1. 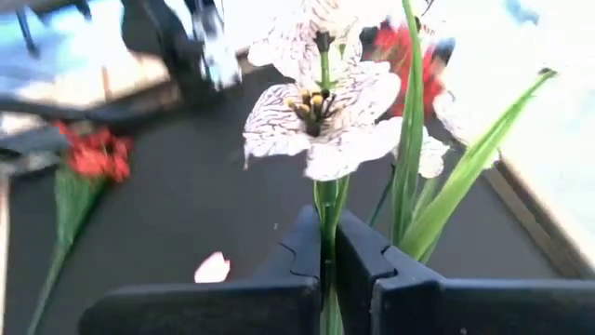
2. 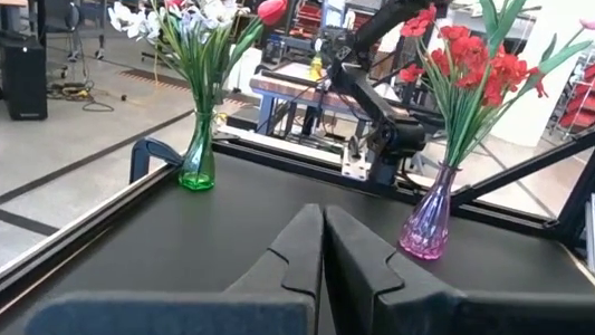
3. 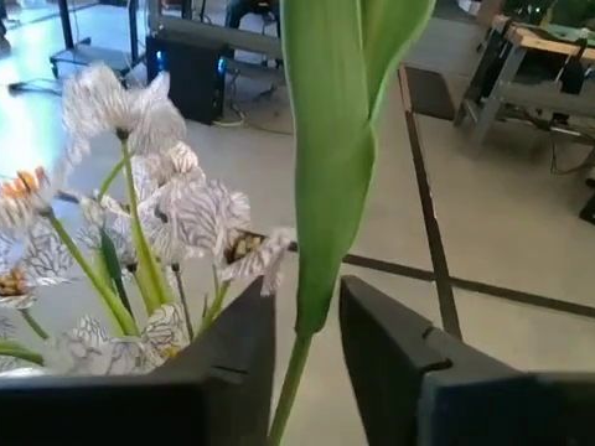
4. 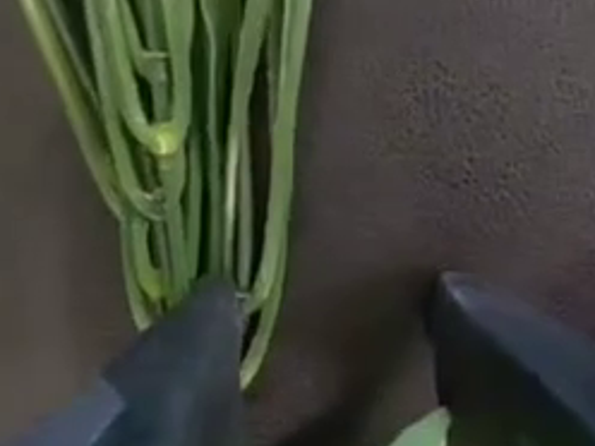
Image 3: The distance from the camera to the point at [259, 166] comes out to 241.3 centimetres.
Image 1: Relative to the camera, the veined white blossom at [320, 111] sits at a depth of 9.4 centimetres.
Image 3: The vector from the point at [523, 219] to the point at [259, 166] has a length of 162.7 centimetres.
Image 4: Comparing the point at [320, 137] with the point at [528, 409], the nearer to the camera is the point at [528, 409].
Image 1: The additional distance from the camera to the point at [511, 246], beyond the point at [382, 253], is 32.1 centimetres.
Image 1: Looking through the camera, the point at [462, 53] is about 53.7 centimetres away.
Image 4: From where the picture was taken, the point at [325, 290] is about 10.4 centimetres away.
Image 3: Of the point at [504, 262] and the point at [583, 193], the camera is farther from the point at [583, 193].
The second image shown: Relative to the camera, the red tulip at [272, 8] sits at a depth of 53.0 centimetres.
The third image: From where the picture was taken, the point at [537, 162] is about 321.3 centimetres away.
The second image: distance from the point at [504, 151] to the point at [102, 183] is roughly 454.1 centimetres
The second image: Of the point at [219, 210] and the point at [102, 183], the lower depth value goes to the point at [219, 210].
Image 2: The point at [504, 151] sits 462.6 centimetres from the camera.
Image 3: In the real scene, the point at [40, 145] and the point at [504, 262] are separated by 257.4 centimetres, point to point.
